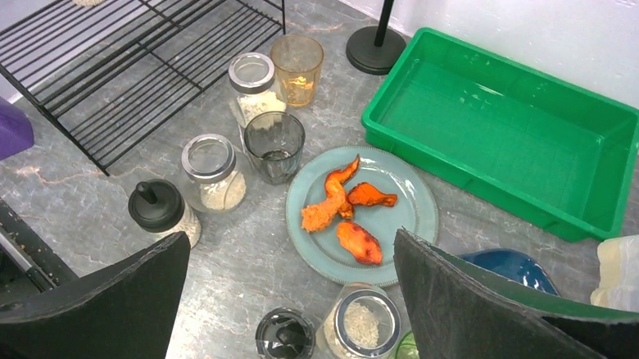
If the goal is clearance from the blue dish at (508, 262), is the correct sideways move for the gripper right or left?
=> left
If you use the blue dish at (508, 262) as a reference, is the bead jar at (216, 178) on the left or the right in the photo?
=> left
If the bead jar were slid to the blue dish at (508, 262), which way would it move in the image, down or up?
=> down
